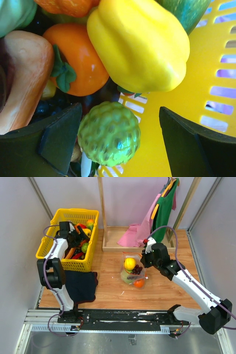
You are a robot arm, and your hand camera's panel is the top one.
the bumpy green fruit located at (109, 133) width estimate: 7.0 cm
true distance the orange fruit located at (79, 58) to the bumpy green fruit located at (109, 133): 8.0 cm
